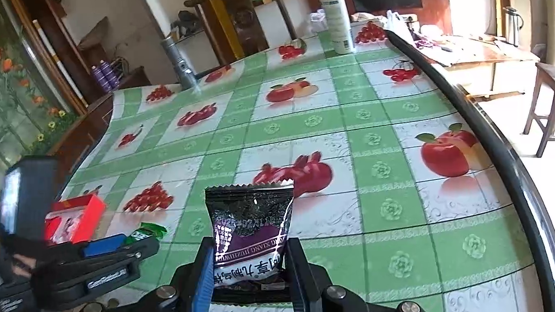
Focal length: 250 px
For horizontal centring in the image, the green packet at x=147, y=230 has to move to the right.
Compared with the dark packet at x=250, y=216, the green packet at x=147, y=230 sits to the left in the photo.
To reach the dark packet at x=250, y=216, the red box at x=73, y=220 would have to move horizontally in the image, toward the right.
the depth move for the dark packet at x=250, y=216 to reach the green packet at x=147, y=230, relative to the camera, is farther
Camera depth of the red box at x=73, y=220 relative to the dark packet at x=250, y=216: farther.
